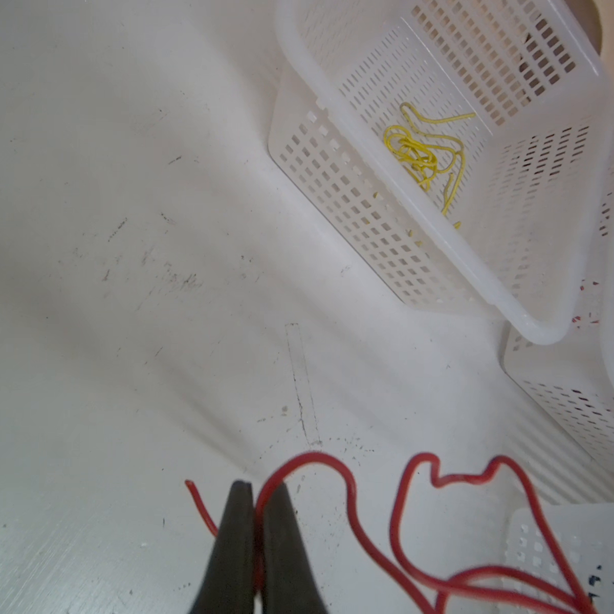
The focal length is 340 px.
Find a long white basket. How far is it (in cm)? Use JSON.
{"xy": [500, 60], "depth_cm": 38.2}
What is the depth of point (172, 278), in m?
0.233
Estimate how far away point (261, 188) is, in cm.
27.7
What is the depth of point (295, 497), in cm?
23.7
